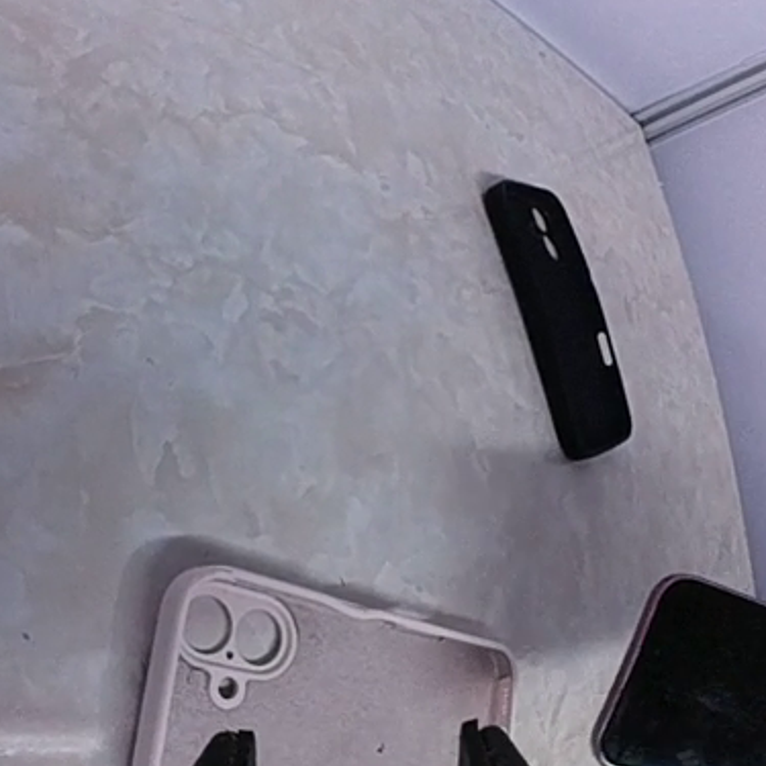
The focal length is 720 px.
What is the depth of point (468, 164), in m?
0.365
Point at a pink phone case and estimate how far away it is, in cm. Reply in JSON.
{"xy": [354, 695], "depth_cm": 22.0}
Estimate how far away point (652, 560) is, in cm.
40.0
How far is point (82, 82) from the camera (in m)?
0.207
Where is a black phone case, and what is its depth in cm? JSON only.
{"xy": [572, 344], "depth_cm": 38.1}
